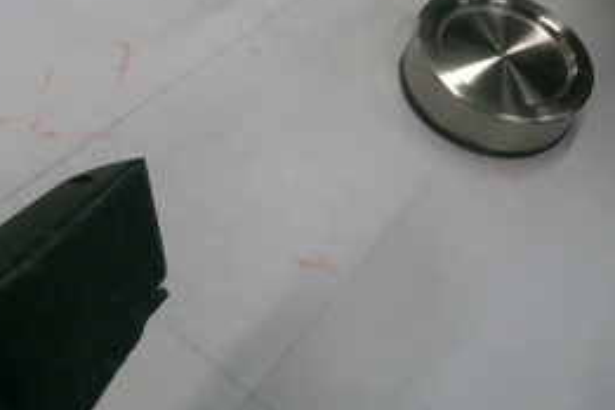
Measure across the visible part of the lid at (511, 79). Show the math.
True size ≈ 6.7 cm
Edges: (412, 34), (577, 110)
Apparent size = √((577 - 412)² + (110 - 34)²) = 182 px
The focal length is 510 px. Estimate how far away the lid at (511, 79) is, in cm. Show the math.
Depth = focal length × true size / apparent size = 510 × 6.7 / 182 = 18.8 cm
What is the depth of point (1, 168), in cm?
15.1
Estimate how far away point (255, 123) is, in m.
0.178
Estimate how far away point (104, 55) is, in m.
0.179
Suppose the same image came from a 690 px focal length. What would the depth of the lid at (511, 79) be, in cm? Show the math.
Depth = focal length × true size / apparent size = 690 × 6.7 / 182 = 25.4 cm
